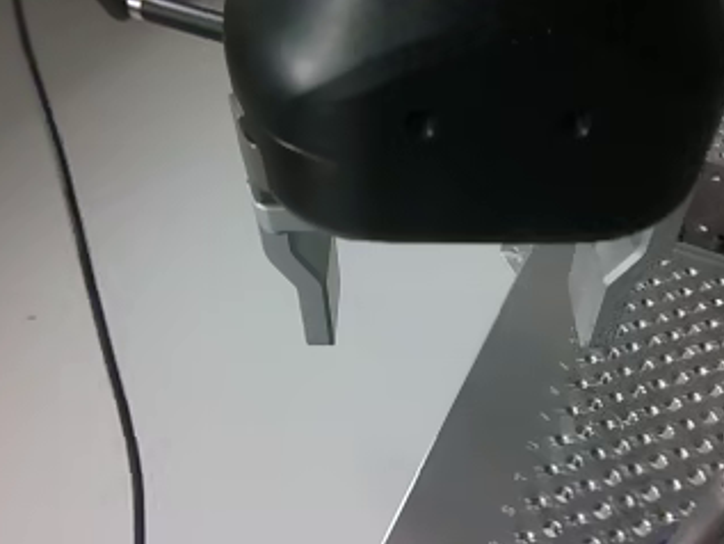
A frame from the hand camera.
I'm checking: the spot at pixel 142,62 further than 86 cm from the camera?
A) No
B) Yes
B) Yes
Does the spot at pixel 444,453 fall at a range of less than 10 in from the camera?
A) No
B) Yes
A) No
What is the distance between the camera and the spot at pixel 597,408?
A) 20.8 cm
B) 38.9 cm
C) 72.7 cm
B) 38.9 cm
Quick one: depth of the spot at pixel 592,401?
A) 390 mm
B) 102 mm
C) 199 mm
A) 390 mm
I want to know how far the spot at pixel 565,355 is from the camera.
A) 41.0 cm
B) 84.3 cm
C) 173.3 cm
A) 41.0 cm
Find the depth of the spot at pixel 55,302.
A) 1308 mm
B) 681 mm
A) 1308 mm
